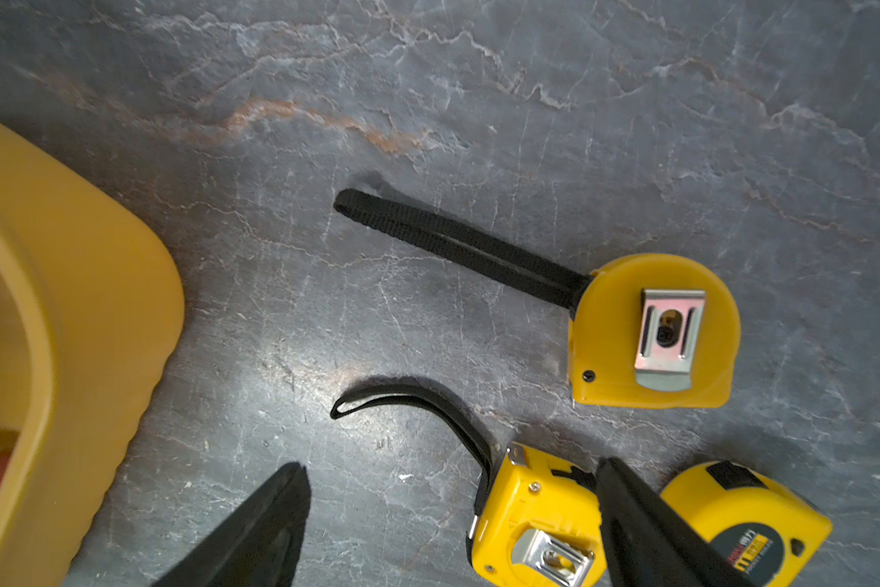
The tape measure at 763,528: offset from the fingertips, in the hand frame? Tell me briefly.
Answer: It needs 0.13 m to the right, 0.05 m down and 0.02 m forward.
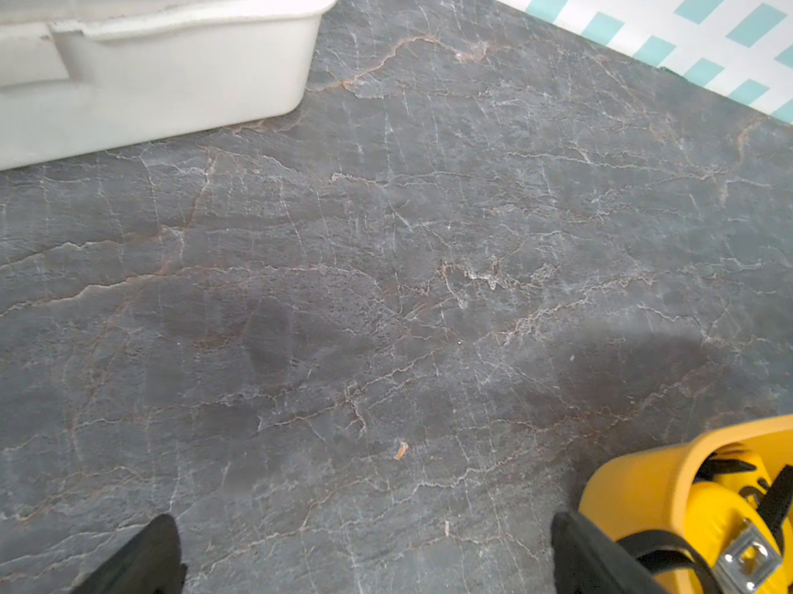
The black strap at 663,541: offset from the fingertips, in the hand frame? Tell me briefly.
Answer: It needs 0.11 m to the right, 0.04 m down and 0.03 m forward.
